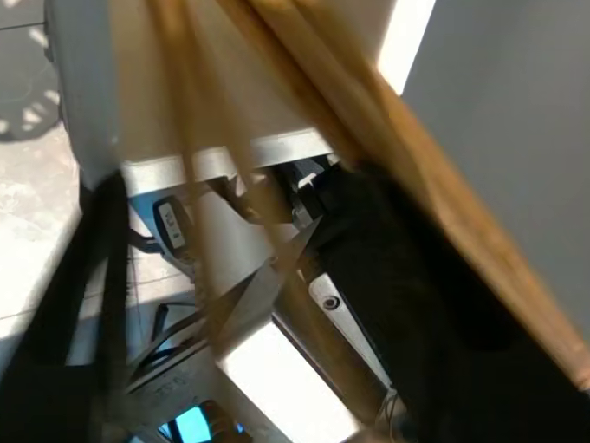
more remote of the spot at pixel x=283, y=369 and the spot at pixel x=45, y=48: the spot at pixel x=45, y=48
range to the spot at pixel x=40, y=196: 82.8 cm
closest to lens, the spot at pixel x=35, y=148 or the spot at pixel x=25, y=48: the spot at pixel x=25, y=48
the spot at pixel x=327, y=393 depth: 40.3 cm
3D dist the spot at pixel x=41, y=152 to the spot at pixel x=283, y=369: 56.4 cm
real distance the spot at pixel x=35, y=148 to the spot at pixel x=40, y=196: 9.7 cm
